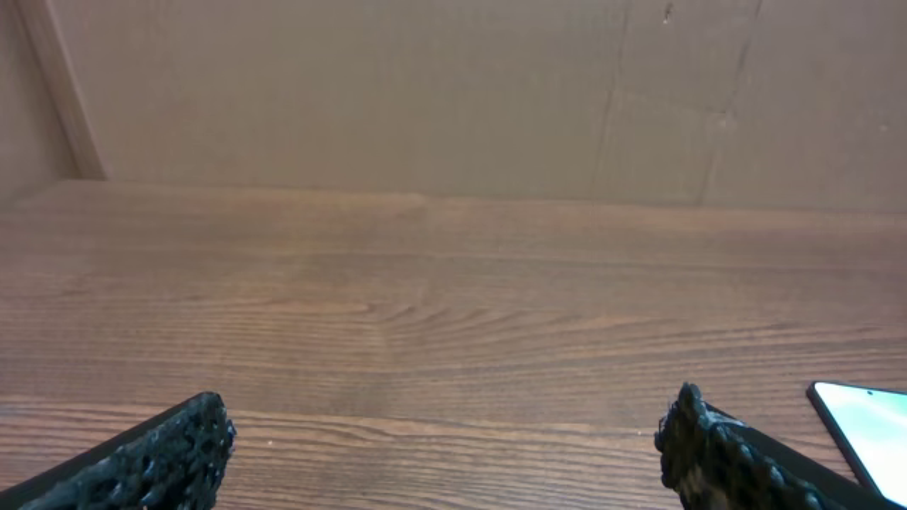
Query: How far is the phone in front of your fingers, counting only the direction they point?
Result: Approx. 6.2 inches.
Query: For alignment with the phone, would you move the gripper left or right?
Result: I'm going with right.
